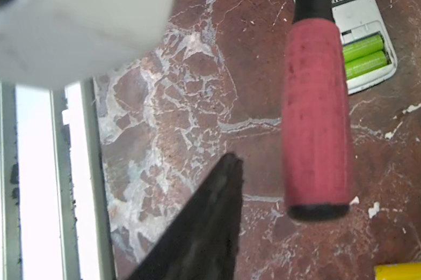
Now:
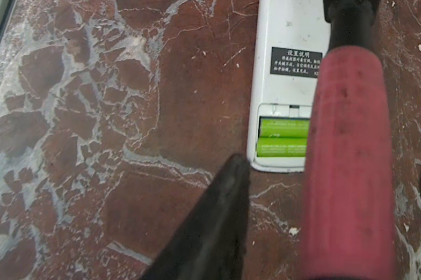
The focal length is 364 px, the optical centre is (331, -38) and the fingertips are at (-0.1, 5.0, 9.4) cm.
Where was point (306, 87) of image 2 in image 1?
[348, 12]
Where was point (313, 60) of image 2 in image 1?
out of view
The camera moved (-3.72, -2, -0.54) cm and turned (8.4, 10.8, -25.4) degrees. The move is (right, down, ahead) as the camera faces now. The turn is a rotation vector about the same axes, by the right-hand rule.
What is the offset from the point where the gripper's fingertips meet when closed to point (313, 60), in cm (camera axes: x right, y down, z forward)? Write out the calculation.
Same point in image 1: out of view, so can't triangulate
Depth by eye ≈ 25.5 cm
Right of the camera ≈ -1.3 cm
Down from the camera ≈ 6.4 cm
Offset = (right, down, depth) − fingertips = (-1.3, 6.4, 25.5) − (-0.1, 5.0, 9.4) = (-1.2, 1.4, 16.1) cm
Between the fingers? no
